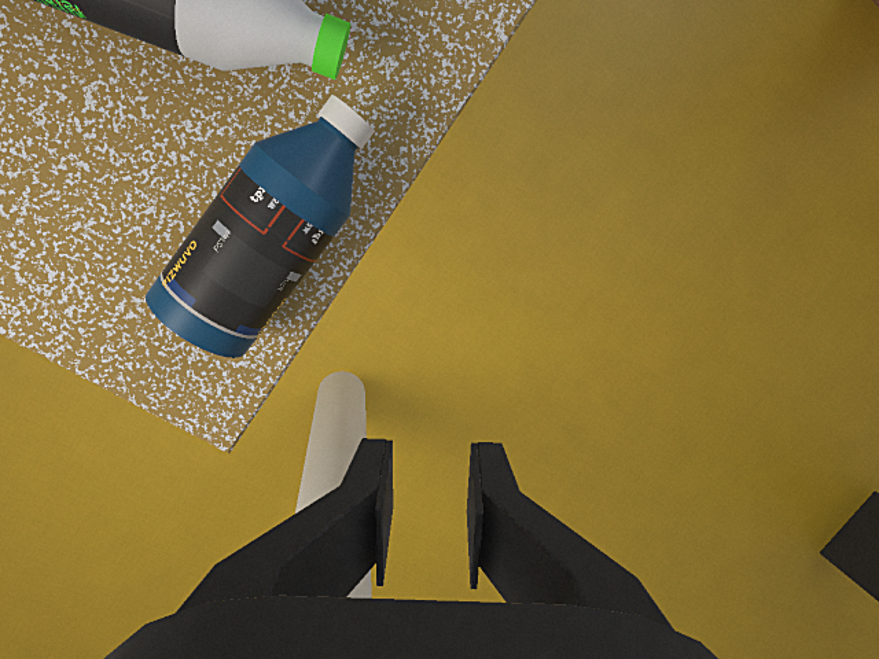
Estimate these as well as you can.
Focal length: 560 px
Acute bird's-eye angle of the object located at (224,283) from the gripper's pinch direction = 53 degrees
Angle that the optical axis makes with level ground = 73 degrees
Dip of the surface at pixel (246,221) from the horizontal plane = 16 degrees
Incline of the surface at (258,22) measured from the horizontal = 29 degrees
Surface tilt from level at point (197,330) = 7 degrees
